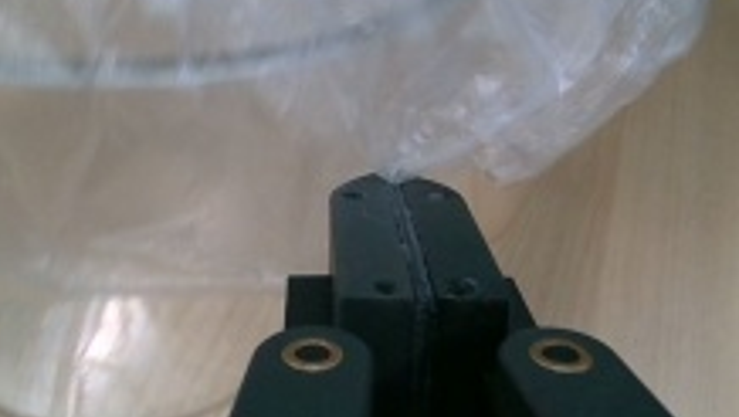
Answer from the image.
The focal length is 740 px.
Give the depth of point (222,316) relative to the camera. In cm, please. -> About 24.2 cm.
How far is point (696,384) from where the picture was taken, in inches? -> Estimated at 10.6 in.
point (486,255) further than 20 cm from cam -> Nope.
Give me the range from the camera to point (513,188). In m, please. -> Roughly 0.306 m.
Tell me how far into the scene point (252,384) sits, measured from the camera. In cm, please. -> 6.9 cm or so.
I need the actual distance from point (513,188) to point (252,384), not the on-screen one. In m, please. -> Roughly 0.249 m.
